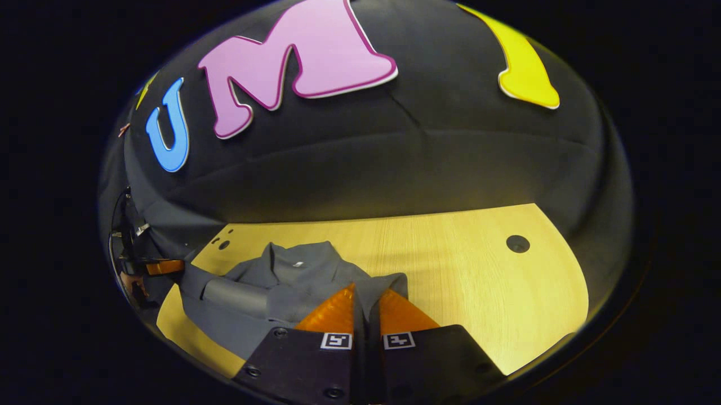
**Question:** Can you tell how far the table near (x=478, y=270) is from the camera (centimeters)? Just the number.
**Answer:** 24.4

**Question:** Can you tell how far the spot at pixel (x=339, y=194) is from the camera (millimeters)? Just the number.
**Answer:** 387

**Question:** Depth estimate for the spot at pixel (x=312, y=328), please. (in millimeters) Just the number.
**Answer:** 72

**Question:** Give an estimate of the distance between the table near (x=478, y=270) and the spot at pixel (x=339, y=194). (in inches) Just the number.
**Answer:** 12.7

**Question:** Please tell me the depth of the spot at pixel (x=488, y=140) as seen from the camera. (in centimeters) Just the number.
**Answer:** 23.7

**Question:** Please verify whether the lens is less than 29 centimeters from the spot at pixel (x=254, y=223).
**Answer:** No.

